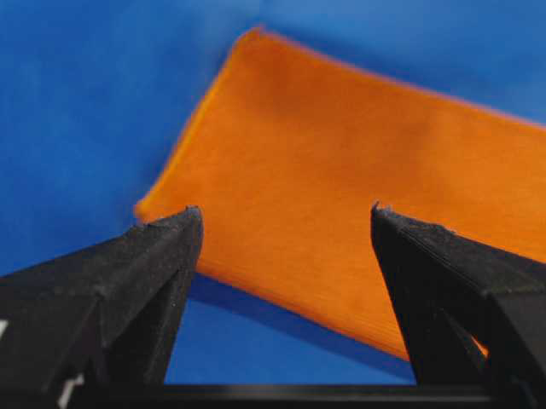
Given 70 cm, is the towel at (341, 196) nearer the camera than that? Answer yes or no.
yes

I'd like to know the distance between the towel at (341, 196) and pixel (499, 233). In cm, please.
8.3

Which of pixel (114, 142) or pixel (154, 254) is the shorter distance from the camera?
pixel (154, 254)

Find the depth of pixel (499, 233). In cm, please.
27.9

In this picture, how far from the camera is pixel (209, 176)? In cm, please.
29.1

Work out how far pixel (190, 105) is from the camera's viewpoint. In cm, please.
31.8

